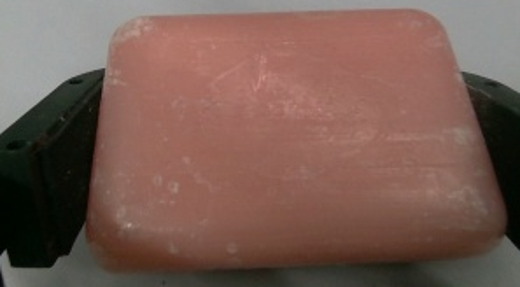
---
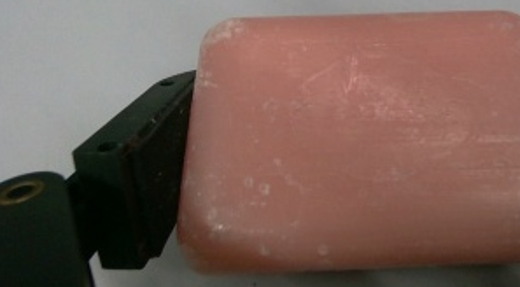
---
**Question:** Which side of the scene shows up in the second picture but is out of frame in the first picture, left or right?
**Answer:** Left

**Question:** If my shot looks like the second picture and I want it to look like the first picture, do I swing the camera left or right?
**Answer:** Right

